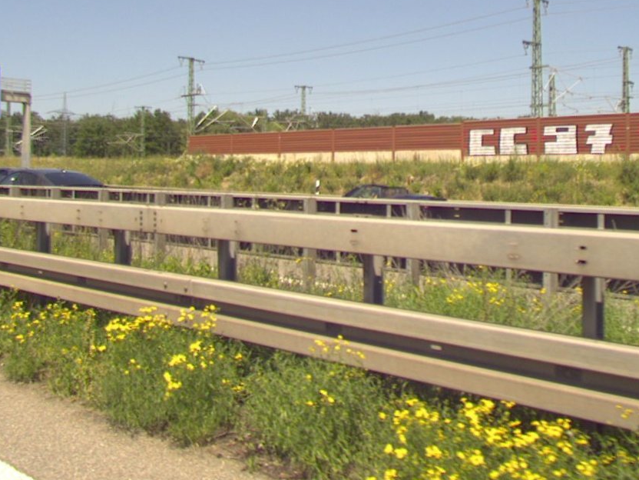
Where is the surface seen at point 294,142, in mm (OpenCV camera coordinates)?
(-1665, -6569, 53088)

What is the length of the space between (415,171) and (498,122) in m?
5.45

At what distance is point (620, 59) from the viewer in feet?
227

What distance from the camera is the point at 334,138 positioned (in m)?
50.7

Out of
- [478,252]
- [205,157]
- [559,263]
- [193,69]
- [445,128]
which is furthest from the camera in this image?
[193,69]

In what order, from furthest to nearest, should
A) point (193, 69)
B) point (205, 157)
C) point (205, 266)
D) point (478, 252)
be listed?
point (193, 69) → point (205, 157) → point (478, 252) → point (205, 266)

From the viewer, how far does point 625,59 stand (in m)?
70.0

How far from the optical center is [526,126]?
41058 millimetres

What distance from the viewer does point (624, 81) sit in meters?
70.2

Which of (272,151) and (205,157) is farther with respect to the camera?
(205,157)

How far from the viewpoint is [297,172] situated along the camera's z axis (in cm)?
4997

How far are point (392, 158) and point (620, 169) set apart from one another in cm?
1528

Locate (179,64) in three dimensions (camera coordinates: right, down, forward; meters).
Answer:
(-14.17, -17.35, 77.64)

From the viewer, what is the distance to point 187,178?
51.8 m

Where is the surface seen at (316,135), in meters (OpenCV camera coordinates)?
(-0.10, -6.88, 51.73)

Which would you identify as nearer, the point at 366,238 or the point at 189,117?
the point at 366,238

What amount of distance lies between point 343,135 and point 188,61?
3367 cm

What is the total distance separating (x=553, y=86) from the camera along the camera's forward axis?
60544mm

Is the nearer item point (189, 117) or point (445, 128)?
point (445, 128)

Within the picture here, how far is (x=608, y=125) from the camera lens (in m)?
37.7

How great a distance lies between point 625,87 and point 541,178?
127ft

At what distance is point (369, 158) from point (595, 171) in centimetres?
1603

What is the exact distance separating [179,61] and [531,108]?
40202mm
